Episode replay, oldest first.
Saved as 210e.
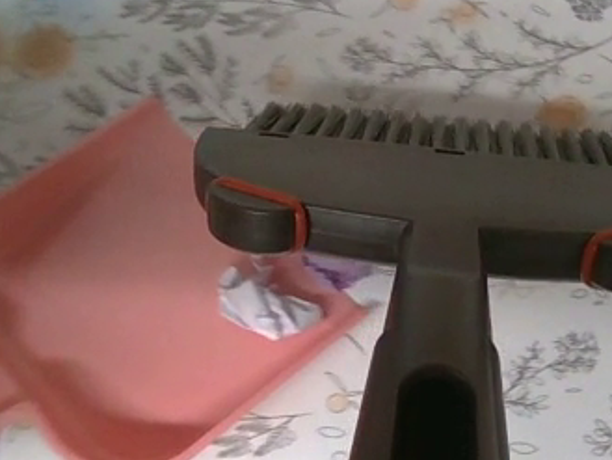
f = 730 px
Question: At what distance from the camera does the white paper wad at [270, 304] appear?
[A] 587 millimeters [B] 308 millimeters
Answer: B

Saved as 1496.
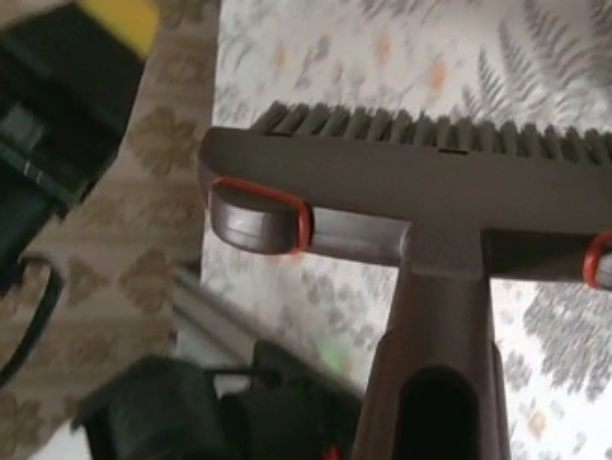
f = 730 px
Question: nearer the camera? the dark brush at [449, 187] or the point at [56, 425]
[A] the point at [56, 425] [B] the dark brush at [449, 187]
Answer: B

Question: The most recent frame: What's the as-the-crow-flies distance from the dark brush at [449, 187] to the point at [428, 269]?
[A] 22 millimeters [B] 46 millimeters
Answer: B

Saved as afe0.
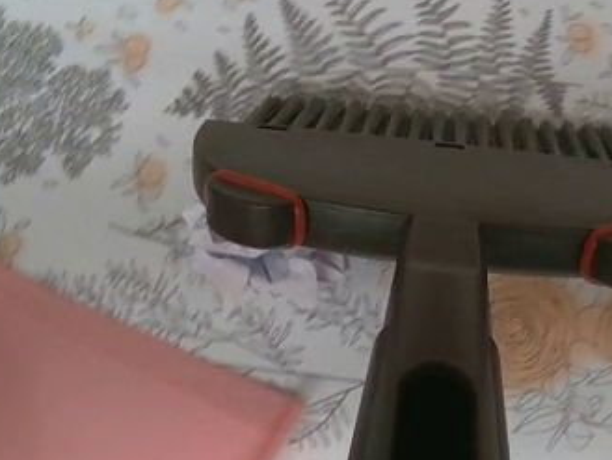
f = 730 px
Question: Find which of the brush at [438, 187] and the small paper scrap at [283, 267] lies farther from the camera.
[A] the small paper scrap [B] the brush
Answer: A

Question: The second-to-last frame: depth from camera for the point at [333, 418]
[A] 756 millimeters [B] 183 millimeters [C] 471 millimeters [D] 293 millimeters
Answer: C

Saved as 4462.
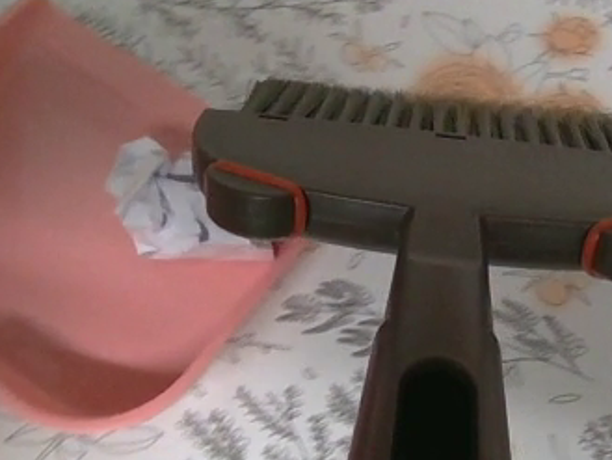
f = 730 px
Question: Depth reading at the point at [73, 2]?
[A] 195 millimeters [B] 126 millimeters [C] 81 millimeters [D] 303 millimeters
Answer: D

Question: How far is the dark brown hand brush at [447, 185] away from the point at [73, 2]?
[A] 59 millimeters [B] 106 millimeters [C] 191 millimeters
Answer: C

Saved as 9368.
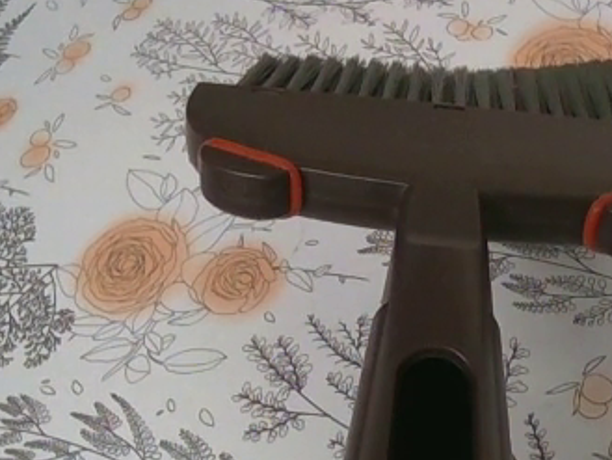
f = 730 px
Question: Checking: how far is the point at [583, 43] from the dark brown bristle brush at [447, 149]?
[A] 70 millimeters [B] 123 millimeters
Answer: B

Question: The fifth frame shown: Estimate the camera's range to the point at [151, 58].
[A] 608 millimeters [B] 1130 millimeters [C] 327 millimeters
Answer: C

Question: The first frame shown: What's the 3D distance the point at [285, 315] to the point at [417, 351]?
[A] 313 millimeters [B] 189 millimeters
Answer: B

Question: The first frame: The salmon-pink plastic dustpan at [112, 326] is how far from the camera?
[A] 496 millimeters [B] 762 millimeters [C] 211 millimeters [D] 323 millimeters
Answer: D

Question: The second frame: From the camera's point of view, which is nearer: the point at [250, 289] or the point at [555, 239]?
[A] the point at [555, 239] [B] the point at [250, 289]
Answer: A

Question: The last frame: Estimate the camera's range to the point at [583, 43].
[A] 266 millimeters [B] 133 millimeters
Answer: A

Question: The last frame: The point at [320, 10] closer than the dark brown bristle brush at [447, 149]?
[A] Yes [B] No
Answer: B

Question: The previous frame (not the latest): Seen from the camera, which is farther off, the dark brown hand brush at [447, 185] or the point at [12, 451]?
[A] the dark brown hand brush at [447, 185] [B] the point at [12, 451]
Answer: B

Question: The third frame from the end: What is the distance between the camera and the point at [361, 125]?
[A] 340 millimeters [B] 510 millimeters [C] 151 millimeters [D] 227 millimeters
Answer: D

